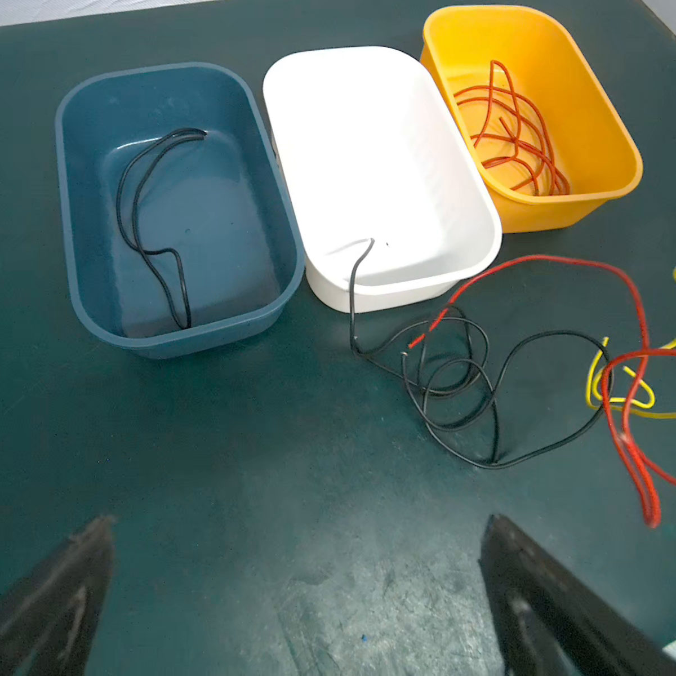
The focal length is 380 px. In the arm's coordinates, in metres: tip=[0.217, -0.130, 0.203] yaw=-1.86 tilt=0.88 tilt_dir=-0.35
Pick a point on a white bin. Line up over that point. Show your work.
White bin: pixel (374, 156)
Going straight down, the gripper lands at: (270, 516)
Error right in the image ≈ 0.105 m
Error up in the image ≈ 0.322 m
Image right, in the arm's axes = (cos(yaw), sin(yaw)) = (cos(-1.86), sin(-1.86)) = (-0.285, -0.958)
Image up, in the arm's axes = (-sin(yaw), cos(yaw)) = (0.958, -0.285)
Move = error right · image right + error up · image up = 0.105 · (-0.285, -0.958) + 0.322 · (0.958, -0.285) = (0.279, -0.192) m
Goal = tip + move = (0.217, -0.130) + (0.279, -0.192) = (0.496, -0.322) m
Length of the move = √(0.279² + (-0.192)²) = 0.339 m
Lined up before the move (within 0.02 m)? 0.339 ≥ 0.02, so no
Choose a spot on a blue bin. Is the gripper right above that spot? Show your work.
Blue bin: pixel (217, 209)
Going straight down, the gripper lands at: (270, 516)
Error right in the image ≈ -0.055 m
Error up in the image ≈ 0.249 m
Image right, in the arm's axes = (cos(yaw), sin(yaw)) = (cos(-1.86), sin(-1.86)) = (-0.285, -0.958)
Image up, in the arm's axes = (-sin(yaw), cos(yaw)) = (0.958, -0.285)
Move = error right · image right + error up · image up = -0.055 · (-0.285, -0.958) + 0.249 · (0.958, -0.285) = (0.254, -0.018) m
Goal = tip + move = (0.217, -0.130) + (0.254, -0.018) = (0.471, -0.148) m
Length of the move = √(0.254² + (-0.018)²) = 0.255 m
Lined up (within 0.02 m)? 0.255 ≥ 0.02, so no
